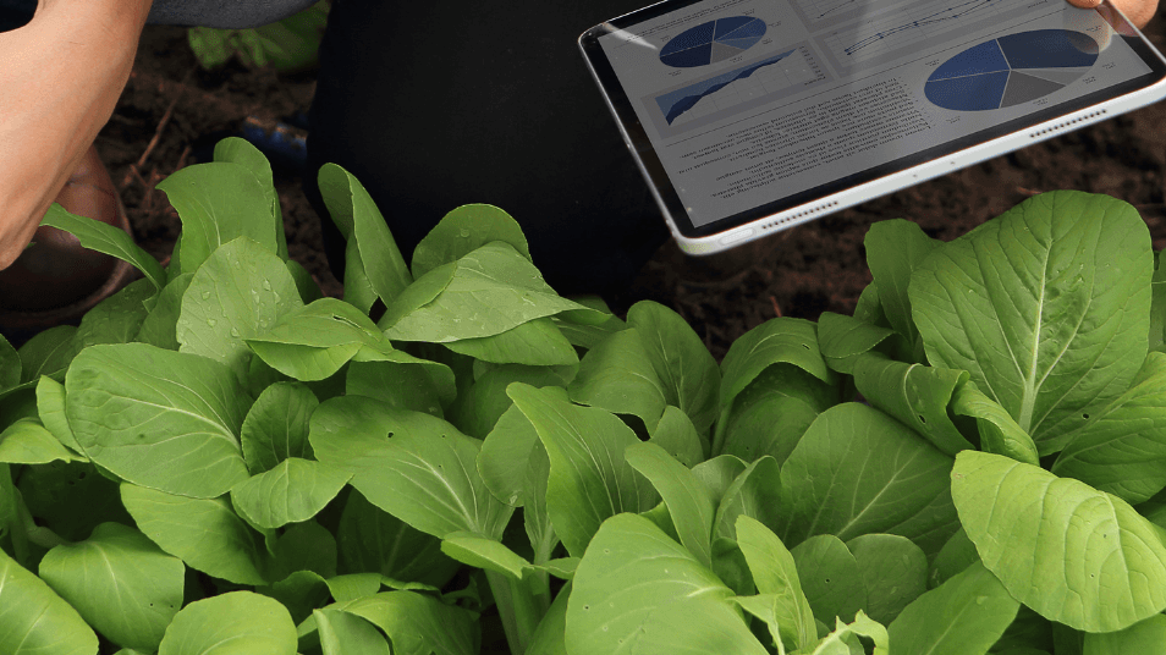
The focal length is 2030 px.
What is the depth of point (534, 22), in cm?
96.1
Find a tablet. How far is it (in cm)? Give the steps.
Location: (862, 72)
Edges: (619, 125), (1122, 15)
Size in the image = √((1122 − 619)² + (125 − 15)²) = 515 px
Real size ≈ 21.1 cm
Distance from the camera = focal length × real size / size in the image = 2030 × 21.1 / 515 = 83.2 cm
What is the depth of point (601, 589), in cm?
66.3
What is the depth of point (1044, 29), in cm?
80.9
